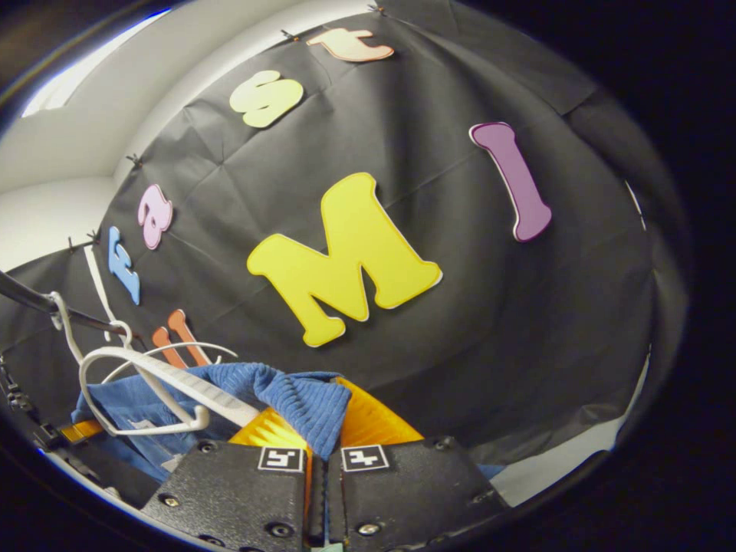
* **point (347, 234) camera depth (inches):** 19.2
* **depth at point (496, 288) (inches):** 18.3
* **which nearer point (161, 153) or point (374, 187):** point (374, 187)
